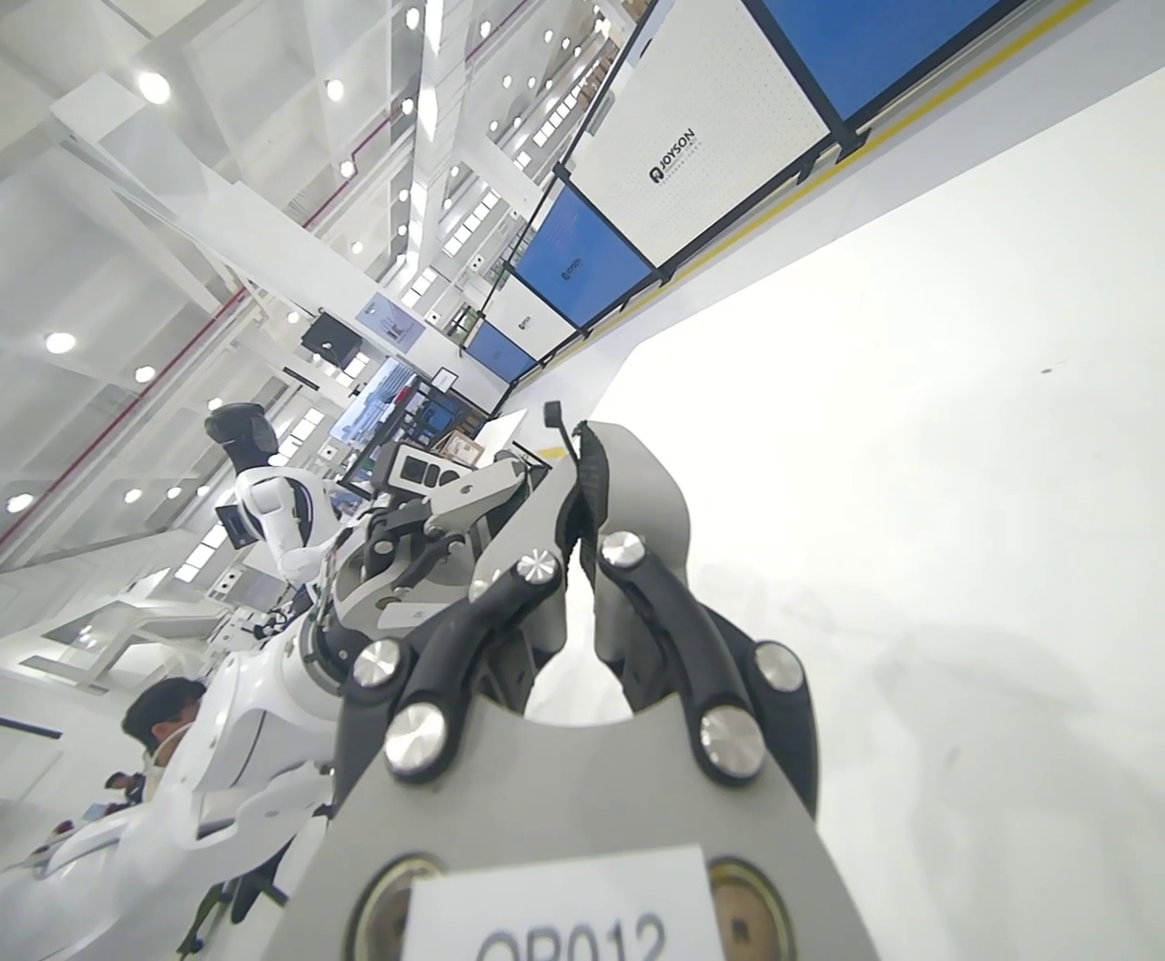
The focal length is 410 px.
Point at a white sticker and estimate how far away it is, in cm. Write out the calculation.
Position in the image: (644, 905)
Edge pixels: (410, 903), (712, 903)
Apparent size = 712 − 410 = 302 px
Physical size ≈ 3.4 cm
Depth = focal length × physical size / apparent size = 410 × 3.4 / 302 = 4.6 cm
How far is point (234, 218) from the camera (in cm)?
356.1
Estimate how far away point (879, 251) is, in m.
0.347
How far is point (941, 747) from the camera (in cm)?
15.2
